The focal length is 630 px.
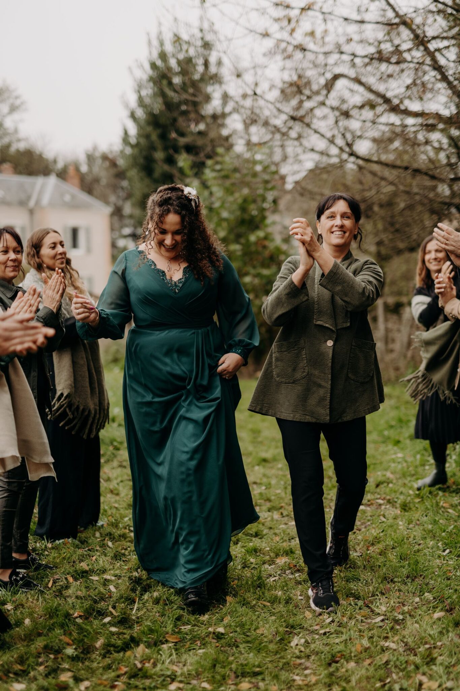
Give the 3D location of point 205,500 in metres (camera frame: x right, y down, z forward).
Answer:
(-0.14, 0.90, 3.65)

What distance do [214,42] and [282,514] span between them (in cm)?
552

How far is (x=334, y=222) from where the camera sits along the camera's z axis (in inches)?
143

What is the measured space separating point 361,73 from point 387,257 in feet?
14.7

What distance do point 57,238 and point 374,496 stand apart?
350 centimetres

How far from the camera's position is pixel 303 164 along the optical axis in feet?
31.4

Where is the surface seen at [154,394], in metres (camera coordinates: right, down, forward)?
(-0.46, 0.30, 3.84)

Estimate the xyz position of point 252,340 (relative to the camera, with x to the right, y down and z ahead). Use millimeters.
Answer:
(147, -32, 4102)

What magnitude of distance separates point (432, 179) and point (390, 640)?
17.8 feet

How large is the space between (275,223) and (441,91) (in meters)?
7.48

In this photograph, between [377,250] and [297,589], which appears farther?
[377,250]

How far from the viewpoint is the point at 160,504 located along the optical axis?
12.6ft

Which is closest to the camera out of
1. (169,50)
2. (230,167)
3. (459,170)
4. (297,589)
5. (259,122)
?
(297,589)

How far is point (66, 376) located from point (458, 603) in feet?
9.87

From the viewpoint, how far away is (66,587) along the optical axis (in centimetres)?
382

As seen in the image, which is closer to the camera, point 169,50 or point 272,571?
point 272,571

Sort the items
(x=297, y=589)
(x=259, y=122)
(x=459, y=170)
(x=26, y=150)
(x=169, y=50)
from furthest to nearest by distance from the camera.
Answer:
(x=26, y=150) → (x=169, y=50) → (x=259, y=122) → (x=459, y=170) → (x=297, y=589)

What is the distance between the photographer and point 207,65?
369 inches

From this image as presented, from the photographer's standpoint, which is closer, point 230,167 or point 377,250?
point 377,250

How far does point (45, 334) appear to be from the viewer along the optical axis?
9.18ft

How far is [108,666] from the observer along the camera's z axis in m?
2.98

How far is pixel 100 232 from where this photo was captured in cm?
3294

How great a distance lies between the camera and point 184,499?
3.64 metres
